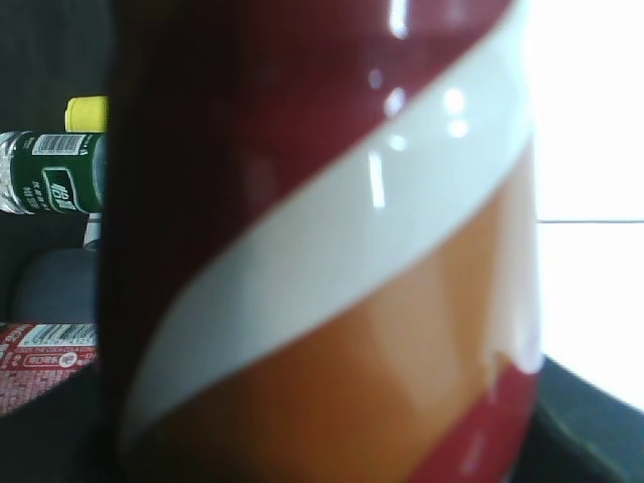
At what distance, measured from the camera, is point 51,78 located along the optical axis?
0.360 meters

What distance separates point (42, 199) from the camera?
282mm

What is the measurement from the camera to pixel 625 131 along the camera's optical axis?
1.958 ft

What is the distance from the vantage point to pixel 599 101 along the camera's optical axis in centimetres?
59.6

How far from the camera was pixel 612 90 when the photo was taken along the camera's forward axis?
59.5 cm

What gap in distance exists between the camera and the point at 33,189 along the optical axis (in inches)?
11.10

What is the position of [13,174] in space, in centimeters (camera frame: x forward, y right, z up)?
(28.5, -17.7, 2.8)

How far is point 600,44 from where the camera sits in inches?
23.29

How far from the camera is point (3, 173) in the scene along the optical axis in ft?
0.934

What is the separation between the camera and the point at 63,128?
37.4 centimetres

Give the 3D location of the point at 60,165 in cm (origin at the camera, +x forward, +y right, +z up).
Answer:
(27.7, -14.6, 3.2)
